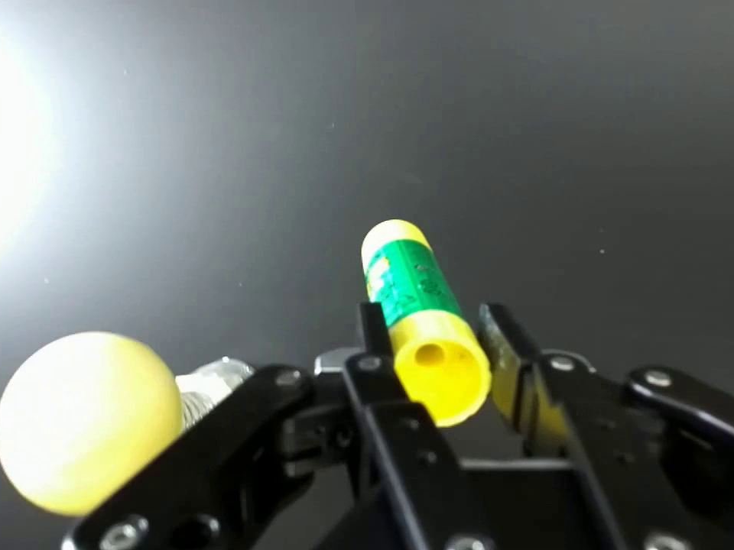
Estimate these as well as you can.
For this image, is the camera closer to pixel x=134, y=334 or not, when compared with the paper glue @ x=412, y=279?
No.
